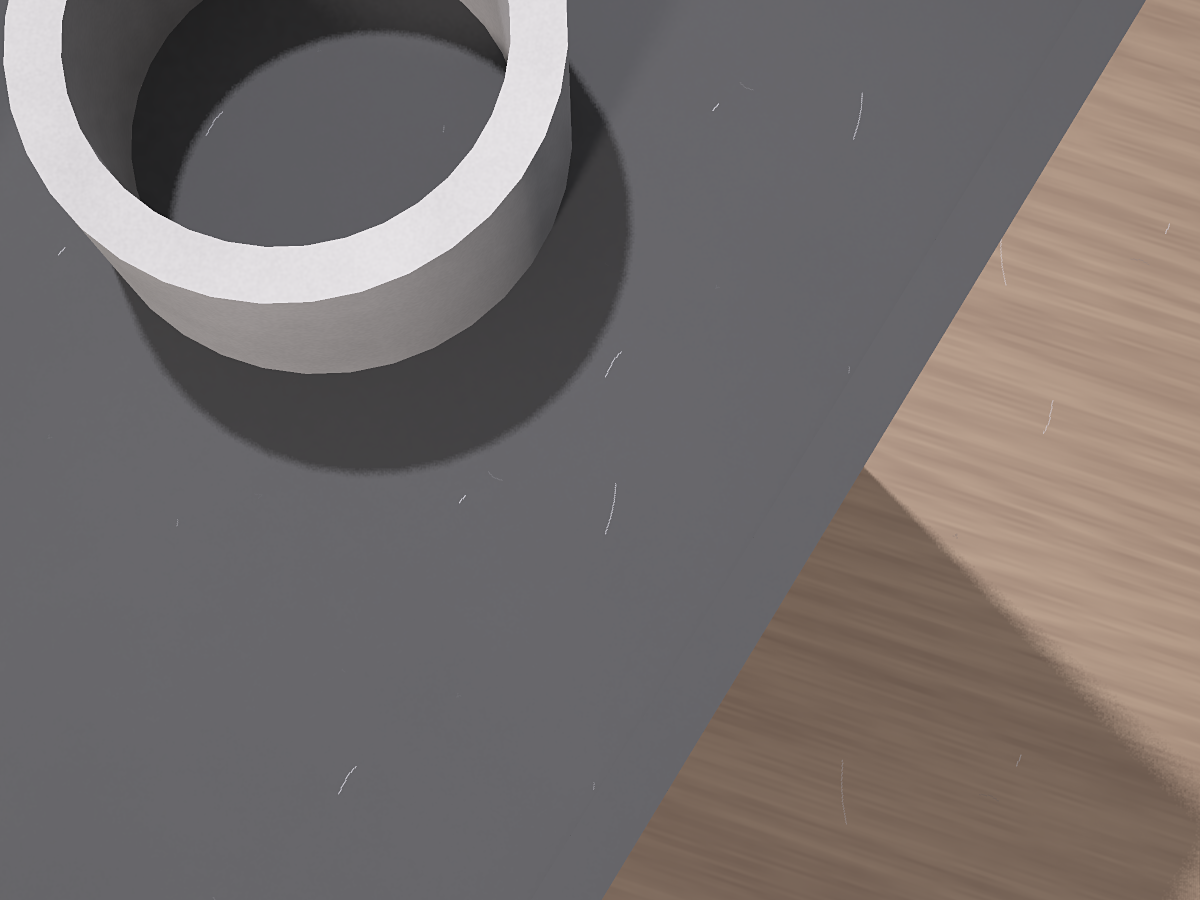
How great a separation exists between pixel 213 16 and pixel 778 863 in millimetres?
623

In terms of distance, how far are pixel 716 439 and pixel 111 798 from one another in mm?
129

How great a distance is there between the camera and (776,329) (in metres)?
0.35

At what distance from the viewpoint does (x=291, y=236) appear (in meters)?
0.36

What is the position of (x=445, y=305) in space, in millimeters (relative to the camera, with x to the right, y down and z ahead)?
(-28, -26, 333)

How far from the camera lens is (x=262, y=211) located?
358 millimetres

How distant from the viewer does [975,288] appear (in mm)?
953

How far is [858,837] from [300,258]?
0.66m

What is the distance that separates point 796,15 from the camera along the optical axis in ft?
1.20

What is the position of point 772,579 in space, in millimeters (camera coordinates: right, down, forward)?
(32, 24, 343)

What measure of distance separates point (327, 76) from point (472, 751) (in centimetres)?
13.4

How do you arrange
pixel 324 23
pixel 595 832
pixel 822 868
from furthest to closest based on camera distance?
1. pixel 822 868
2. pixel 324 23
3. pixel 595 832

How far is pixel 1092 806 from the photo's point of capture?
90.1cm

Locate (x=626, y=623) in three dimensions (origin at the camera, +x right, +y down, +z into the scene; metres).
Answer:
(0.005, 0.032, 0.342)

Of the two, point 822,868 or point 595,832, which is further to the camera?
point 822,868

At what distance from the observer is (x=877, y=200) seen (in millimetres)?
358

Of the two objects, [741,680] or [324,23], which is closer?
[324,23]

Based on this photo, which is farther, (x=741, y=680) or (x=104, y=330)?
(x=741, y=680)

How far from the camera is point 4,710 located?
0.34 metres

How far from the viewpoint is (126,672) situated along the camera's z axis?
1.116ft

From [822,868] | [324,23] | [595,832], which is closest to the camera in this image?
[595,832]

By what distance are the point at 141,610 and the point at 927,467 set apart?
0.64 m

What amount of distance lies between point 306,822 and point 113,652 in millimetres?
48
